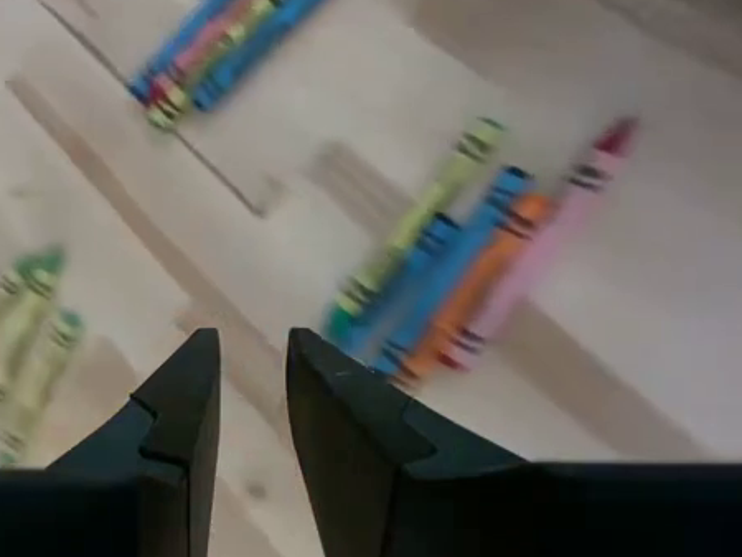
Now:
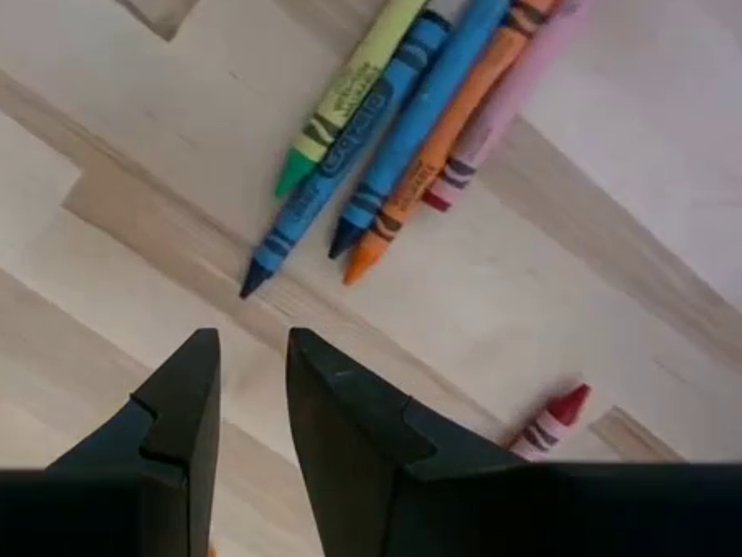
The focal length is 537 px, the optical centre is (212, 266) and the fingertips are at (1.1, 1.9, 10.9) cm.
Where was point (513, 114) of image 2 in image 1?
[518, 298]
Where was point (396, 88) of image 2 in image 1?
[415, 267]
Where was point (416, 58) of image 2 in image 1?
[430, 247]
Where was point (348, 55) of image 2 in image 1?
[381, 238]
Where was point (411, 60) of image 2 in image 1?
[427, 248]
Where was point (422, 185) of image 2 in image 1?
[434, 344]
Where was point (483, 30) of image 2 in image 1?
[482, 232]
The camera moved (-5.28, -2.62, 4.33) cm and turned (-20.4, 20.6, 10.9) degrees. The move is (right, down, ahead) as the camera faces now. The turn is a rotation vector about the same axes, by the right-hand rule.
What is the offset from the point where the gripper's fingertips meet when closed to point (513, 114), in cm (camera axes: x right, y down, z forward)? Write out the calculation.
In image 1: (518, 298)
Lens distortion: small
Without the rotation = (518, 298) rotated by (20.4, -20.6, -10.9) degrees = (290, 71)
Disparity in x = 290 - 513 = -223 px
Pixels from centre = 290 - 212 = 78 px
Depth = (focal length * move right - pixels from centre * move ahead) / disparity = (537 * (-5.28) - 78 * 4.33) / (-223) = (-2835.36 - 337.74) / (-223) = -3173.1 / (-223) = 14.2 cm
Right of the camera = (x - centre x) * depth / focal length = (513 - 212) * 14.2 / 537 = 8.0 cm
Down from the camera = (y - centre y) * depth / focal length = (114 - 266) * 14.2 / 537 = -4.0 cm
From the fingertips = (right, down, depth) - fingertips = (8.0, -4.0, 14.2) - (1.1, 1.9, 10.9) = (6.9, -5.9, 3.3) cm
Is that point where the fingertips would close? no
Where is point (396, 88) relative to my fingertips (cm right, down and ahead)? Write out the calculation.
In image 1: (415, 267)
Lens distortion: small
Without the rotation = (415, 267) rotated by (20.4, -20.6, -10.9) degrees = (197, 52)
Disparity in x = 197 - 396 = -199 px
Pixels from centre = 197 - 212 = -15 px
Depth = (focal length * move right - pixels from centre * move ahead) / disparity = (537 * (-5.28) - (-15) * 4.33) / (-199) = (-2835.36 - (-64.95)) / (-199) = -2770.41 / (-199) = 13.9 cm
Right of the camera = (x - centre x) * depth / focal length = (396 - 212) * 13.9 / 537 = 4.8 cm
Down from the camera = (y - centre y) * depth / focal length = (88 - 266) * 13.9 / 537 = -4.6 cm
From the fingertips = (right, down, depth) - fingertips = (4.8, -4.6, 13.9) - (1.1, 1.9, 10.9) = (3.7, -6.5, 3.0) cm
Is that point where the fingertips would close? no
